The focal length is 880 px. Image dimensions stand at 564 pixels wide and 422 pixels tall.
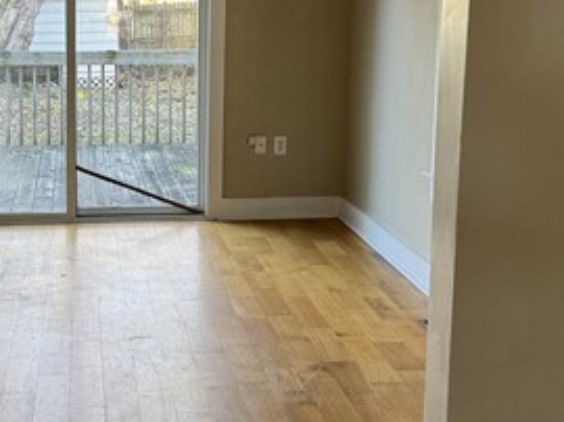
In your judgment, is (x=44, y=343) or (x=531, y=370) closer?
(x=531, y=370)

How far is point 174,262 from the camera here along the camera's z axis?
4.70 m

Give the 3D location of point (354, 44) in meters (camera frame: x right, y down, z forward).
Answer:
(0.43, -1.01, 5.41)

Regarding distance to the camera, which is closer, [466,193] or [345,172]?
[466,193]

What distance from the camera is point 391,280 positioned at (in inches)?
182

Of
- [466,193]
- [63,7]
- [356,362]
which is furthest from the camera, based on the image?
[63,7]

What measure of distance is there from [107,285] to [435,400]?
270 centimetres

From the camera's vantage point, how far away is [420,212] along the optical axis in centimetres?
454

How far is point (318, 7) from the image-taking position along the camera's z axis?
538 cm

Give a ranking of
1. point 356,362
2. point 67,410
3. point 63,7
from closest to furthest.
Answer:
1. point 67,410
2. point 356,362
3. point 63,7

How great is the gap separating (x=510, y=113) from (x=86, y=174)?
4.26 m

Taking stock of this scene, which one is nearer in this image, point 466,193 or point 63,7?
point 466,193

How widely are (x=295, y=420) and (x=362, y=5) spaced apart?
2916mm

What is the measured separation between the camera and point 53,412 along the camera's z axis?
9.81ft

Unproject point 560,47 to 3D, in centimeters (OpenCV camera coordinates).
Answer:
(49, -29, 164)

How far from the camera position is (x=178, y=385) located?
3.27 meters

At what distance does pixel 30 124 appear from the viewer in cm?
520

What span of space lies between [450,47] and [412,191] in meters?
3.01

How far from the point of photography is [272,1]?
530 centimetres

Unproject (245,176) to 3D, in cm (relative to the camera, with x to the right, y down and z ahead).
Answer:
(-23, -22, 554)

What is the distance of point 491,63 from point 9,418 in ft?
6.79

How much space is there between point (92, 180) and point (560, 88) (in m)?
4.30

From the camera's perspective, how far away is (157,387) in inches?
127
